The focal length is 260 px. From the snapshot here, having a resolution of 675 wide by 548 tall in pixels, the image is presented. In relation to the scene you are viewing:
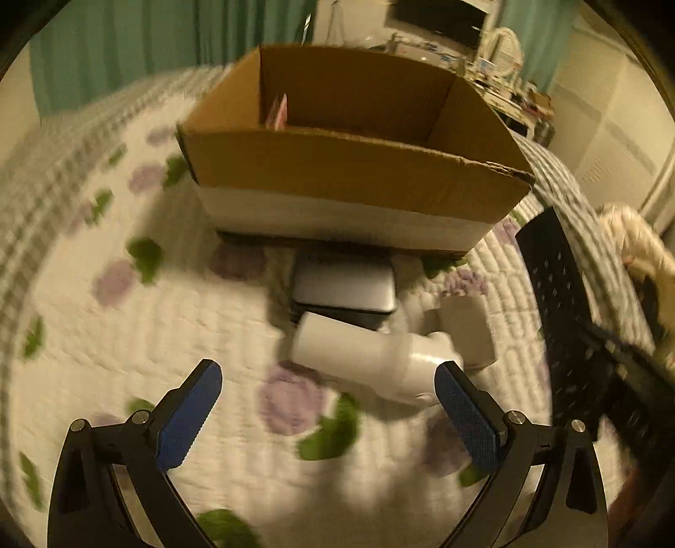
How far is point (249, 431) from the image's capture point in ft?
0.405

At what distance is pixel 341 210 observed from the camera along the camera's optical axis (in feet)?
0.499

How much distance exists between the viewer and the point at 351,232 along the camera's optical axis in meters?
0.173

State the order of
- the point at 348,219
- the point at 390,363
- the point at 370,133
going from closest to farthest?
the point at 390,363 < the point at 348,219 < the point at 370,133

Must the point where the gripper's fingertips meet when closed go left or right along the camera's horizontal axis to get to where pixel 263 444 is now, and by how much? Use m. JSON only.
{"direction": "left", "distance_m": 0.035}

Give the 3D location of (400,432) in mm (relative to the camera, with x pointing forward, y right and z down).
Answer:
(139, 45, 89)

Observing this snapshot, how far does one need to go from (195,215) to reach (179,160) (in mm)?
87

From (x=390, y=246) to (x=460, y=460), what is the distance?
16.3cm

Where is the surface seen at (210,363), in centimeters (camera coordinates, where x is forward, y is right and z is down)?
(9.7, -4.9, 3.1)

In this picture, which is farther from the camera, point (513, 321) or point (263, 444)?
point (513, 321)

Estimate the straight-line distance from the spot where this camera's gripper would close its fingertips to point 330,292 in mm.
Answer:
41

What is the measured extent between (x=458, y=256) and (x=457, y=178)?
0.103m

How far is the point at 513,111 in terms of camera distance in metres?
1.272

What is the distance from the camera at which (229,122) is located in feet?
0.523

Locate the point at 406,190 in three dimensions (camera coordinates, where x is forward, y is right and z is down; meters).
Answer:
(0.133, 0.044, -0.055)

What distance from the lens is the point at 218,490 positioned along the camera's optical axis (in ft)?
0.334

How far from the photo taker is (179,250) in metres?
0.173

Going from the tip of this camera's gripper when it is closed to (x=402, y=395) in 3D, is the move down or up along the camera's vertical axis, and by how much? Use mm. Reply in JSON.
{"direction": "down", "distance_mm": 24}

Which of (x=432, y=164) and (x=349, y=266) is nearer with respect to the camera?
(x=432, y=164)

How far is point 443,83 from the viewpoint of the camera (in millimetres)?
198

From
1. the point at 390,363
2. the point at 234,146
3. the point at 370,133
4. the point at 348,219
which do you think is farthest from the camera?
the point at 370,133

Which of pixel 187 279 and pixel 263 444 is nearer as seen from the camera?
pixel 263 444

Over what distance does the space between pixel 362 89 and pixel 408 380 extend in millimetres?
284

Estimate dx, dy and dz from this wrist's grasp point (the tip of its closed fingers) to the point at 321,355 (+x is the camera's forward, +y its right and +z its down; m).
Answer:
(0.007, -0.003, 0.002)

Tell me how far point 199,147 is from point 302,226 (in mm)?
84

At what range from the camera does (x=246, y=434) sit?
12.2cm

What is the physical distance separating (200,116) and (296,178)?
7.3cm
